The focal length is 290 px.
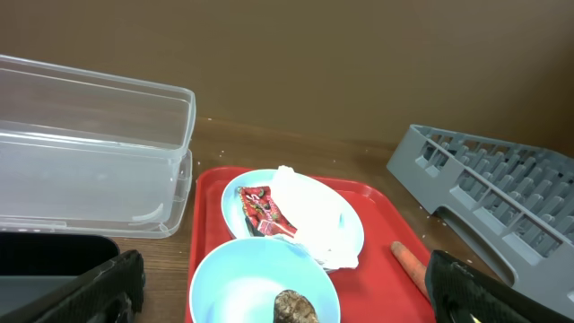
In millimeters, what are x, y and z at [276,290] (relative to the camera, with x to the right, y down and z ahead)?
(-10, 122, 277)

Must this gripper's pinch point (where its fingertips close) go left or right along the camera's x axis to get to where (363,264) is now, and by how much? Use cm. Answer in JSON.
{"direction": "right", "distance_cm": 9.3}

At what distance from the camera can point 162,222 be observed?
32.0cm

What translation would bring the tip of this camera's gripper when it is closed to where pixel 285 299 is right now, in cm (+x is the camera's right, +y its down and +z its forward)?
(-0.1, 8.2, 15.0)

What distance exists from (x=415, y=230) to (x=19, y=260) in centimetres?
46.7

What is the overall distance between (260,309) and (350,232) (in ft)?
0.549

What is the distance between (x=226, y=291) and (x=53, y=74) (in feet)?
1.137

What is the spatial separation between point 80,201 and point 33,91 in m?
0.196

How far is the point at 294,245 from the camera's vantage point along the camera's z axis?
0.282m

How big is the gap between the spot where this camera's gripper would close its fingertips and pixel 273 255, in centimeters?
19.4

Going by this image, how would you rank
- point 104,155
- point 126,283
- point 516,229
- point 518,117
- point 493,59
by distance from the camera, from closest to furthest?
point 126,283
point 104,155
point 516,229
point 493,59
point 518,117

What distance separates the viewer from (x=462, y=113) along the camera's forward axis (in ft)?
2.310

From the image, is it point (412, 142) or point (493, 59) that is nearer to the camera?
point (412, 142)

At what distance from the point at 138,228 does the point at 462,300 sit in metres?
0.306

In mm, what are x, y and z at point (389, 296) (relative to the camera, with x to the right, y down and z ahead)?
(113, 148, 319)

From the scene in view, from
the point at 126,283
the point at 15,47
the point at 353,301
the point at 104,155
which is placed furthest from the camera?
the point at 15,47

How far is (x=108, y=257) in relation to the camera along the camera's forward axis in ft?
0.792

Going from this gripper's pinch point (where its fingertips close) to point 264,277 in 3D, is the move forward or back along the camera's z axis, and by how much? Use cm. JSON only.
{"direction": "forward", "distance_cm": 18.6}

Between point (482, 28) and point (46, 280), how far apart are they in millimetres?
803

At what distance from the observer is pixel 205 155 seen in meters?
0.472

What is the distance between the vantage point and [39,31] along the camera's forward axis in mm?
474

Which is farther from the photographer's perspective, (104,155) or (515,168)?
(515,168)

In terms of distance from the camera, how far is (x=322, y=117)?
64.6 centimetres

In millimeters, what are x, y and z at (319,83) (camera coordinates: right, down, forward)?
(67, -164, 605)

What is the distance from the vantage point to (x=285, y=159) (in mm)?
535

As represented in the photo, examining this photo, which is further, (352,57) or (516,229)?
(352,57)

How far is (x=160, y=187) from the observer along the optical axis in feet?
0.954
